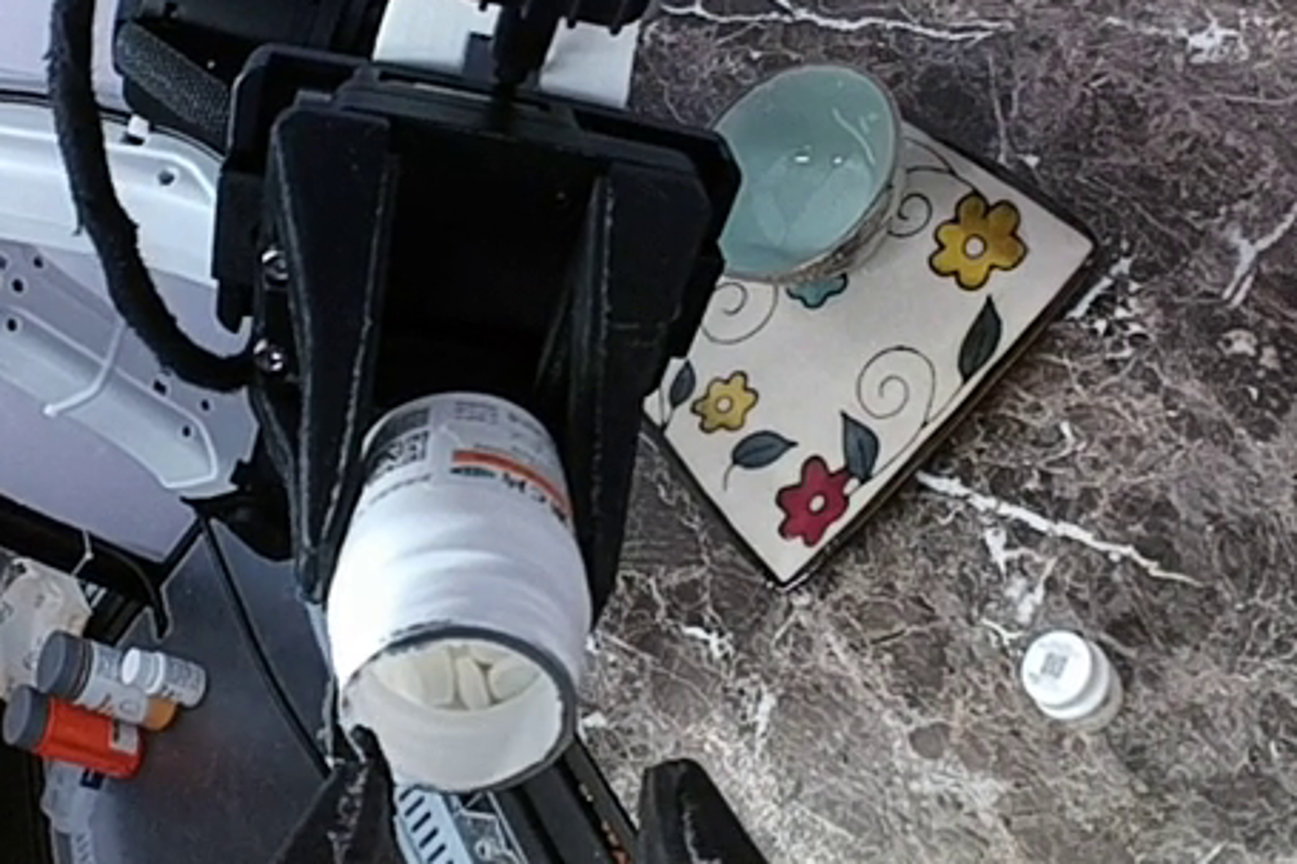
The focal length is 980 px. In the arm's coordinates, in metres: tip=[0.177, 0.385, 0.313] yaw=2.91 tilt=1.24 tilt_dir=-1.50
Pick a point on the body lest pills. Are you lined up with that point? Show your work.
Body lest pills: at (454, 685)
Spot straight below the gripper: (1071, 858)
Offset right in the picture ≈ -0.003 m
Offset up in the picture ≈ 0.013 m
Picture right, in the arm's axes = (cos(yaw), sin(yaw)) = (cos(2.91), sin(2.91)) = (-0.973, 0.230)
Picture up, in the arm's axes = (-sin(yaw), cos(yaw)) = (-0.230, -0.973)
Move = offset right · picture right + offset up · picture up = -0.003 · (-0.973, 0.230) + 0.013 · (-0.230, -0.973) = (0.000, -0.013) m
Target = tip + move = (0.177, 0.385) + (0.000, -0.013) = (0.177, 0.372) m
Distance to move = √(0.000² + (-0.013)²) = 0.013 m
Lined up (within 0.02 m)? 0.013 < 0.02, so yes
